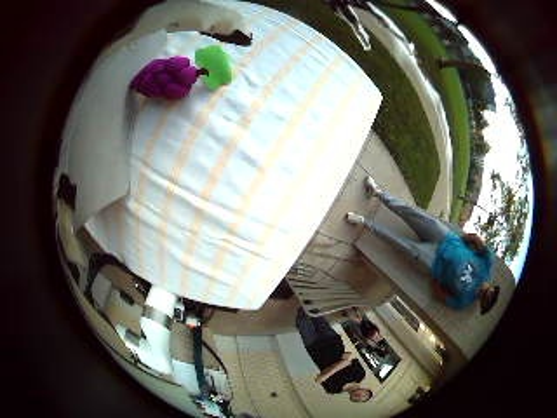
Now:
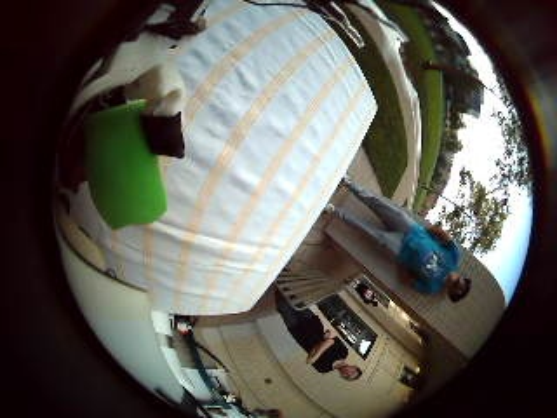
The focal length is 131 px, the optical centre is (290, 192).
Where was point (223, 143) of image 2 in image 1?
[235, 127]
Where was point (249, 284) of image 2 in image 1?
[259, 274]
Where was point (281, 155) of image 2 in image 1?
[284, 136]
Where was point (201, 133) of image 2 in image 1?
[218, 119]
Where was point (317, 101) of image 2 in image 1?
[314, 91]
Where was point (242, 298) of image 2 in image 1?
[251, 291]
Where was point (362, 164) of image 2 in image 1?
[392, 172]
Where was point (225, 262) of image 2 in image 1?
[234, 238]
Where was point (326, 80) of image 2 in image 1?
[320, 75]
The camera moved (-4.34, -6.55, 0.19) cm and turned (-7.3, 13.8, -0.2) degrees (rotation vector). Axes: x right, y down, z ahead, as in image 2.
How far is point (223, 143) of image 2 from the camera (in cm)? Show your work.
Same point in image 1: (235, 127)
Lens distortion: too large to triangulate
Estimated depth ≈ 13.5 cm
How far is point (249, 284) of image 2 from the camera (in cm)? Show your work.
Same point in image 1: (259, 274)
Lens distortion: too large to triangulate
Estimated depth ≈ 26.7 cm
